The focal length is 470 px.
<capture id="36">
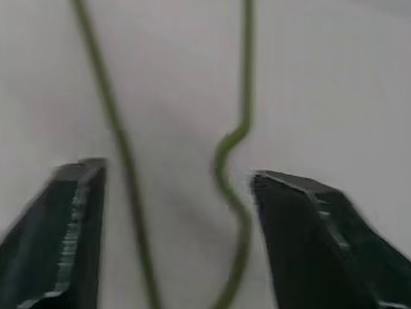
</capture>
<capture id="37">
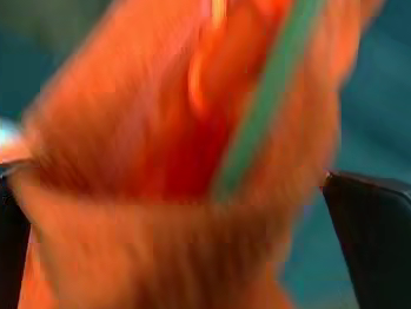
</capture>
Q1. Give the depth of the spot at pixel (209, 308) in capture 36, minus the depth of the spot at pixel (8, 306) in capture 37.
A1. 0.091 m

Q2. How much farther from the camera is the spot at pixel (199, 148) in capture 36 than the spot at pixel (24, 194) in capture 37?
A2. 0.101 m

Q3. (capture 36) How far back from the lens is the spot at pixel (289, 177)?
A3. 0.097 m

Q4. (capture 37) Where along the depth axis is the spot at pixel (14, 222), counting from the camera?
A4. 0.081 m

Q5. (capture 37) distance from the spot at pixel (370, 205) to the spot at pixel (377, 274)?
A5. 0.012 m

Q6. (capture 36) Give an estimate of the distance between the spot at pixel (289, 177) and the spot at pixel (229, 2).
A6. 0.129 m

